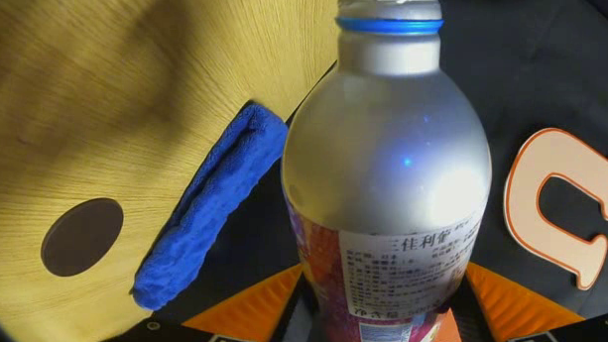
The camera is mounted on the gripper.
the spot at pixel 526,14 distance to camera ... 49.4 centimeters
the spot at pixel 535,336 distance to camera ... 6.3 centimeters
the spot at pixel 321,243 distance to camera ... 9.1 centimeters
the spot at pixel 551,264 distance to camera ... 39.7 centimeters
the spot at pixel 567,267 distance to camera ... 39.0 centimeters
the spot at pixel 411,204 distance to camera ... 7.2 centimeters
